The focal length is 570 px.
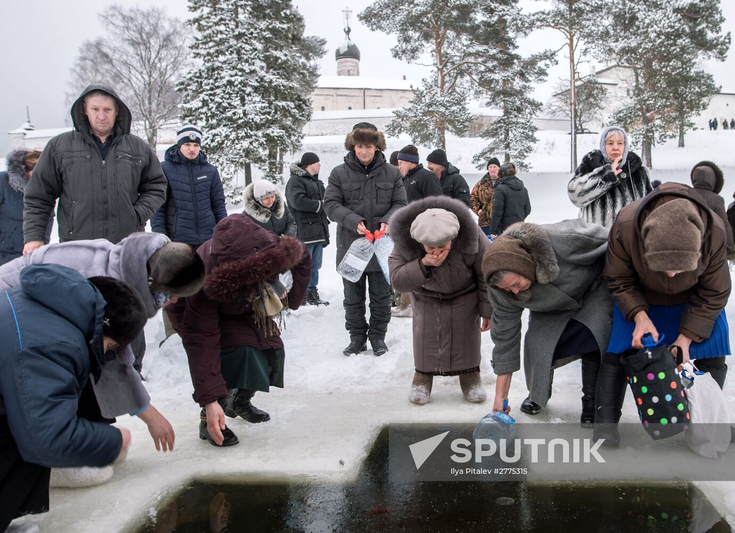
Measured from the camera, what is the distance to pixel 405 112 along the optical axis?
73.5ft

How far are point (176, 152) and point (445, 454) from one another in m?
3.77

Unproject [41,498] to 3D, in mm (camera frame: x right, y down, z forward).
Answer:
(-1314, 934, 2281)

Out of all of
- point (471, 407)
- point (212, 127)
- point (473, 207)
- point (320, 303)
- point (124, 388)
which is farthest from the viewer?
point (212, 127)

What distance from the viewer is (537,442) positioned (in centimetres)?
314

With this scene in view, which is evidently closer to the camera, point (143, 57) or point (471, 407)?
point (471, 407)

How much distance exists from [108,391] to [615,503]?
233 centimetres

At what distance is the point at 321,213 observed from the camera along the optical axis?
708cm

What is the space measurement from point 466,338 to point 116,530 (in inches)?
90.2

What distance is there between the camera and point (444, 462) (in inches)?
118

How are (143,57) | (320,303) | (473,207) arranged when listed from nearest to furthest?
1. (320,303)
2. (473,207)
3. (143,57)

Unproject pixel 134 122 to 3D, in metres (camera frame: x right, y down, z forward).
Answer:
(-13.32, -8.23, 32.31)

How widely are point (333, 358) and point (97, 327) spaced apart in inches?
117

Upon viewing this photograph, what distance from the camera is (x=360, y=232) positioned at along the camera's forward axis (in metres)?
4.85

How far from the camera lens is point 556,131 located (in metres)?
42.7

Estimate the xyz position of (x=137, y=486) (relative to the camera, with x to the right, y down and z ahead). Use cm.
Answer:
(-115, 110, 282)

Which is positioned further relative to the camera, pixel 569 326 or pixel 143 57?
pixel 143 57

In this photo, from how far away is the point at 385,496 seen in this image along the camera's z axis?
267 cm

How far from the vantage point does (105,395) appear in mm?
2547

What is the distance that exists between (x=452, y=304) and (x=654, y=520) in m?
1.71

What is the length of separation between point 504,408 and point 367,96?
188 feet

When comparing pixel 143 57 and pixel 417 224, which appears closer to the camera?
pixel 417 224

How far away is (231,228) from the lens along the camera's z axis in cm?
308
